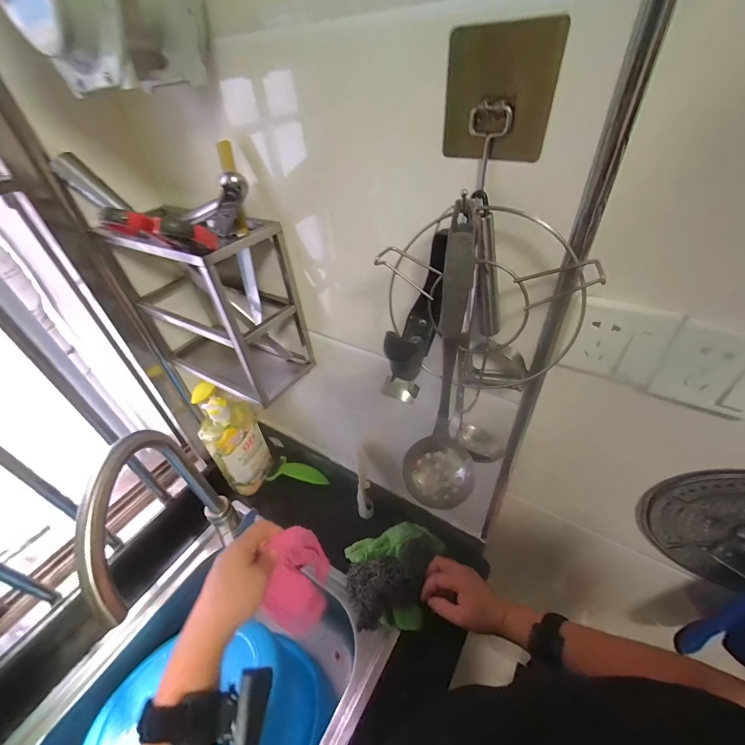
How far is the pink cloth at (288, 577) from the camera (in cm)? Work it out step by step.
Edge pixels: (300, 526), (292, 635)
Actual span ~ 13.6 cm
Span in pixels = sqrt((300 - 292)**2 + (635 - 526)**2) = 109 px
Focal length ~ 350 px
Distance = focal length * actual span / span in pixels = 350 * 13.6 / 109 = 43.7 cm
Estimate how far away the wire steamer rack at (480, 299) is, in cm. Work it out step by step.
Edge pixels: (376, 264), (601, 264)
Actual span ~ 18.3 cm
Span in pixels = 601 - 376 = 225 px
Distance = focal length * actual span / span in pixels = 350 * 18.3 / 225 = 28.5 cm
